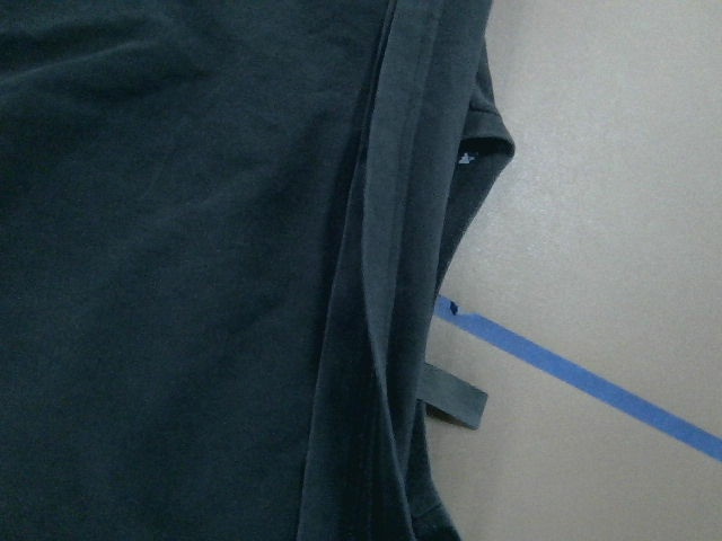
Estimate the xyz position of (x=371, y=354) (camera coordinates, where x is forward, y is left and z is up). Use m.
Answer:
(0.207, -0.004, -0.034)

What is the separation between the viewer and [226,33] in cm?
23.8

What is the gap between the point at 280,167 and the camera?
0.751 feet

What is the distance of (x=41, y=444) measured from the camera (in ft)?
0.625

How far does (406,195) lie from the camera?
228mm

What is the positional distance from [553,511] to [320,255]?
14.8cm

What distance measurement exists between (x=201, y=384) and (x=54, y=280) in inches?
2.78

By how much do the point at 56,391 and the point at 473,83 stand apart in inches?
8.63

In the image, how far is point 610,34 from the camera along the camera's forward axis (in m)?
0.284

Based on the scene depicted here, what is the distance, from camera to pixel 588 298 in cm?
24.7

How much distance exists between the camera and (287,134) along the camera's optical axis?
9.17 inches

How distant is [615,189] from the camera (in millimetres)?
262

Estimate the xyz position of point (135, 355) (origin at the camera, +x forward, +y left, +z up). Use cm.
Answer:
(20.3, 8.8, -3.4)

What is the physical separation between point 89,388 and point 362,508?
11.4 centimetres

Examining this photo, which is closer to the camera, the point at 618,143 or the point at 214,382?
the point at 214,382

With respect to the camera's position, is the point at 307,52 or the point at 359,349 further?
the point at 307,52

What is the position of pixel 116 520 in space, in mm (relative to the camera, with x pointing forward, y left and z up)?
(189, 89, -92)

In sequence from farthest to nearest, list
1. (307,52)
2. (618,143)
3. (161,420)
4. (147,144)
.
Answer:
(618,143), (307,52), (147,144), (161,420)

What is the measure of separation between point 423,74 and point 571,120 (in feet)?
0.274

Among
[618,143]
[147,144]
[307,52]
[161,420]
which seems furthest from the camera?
[618,143]

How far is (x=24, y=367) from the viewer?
195 mm

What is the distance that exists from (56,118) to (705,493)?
0.330 meters

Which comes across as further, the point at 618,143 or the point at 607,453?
the point at 618,143
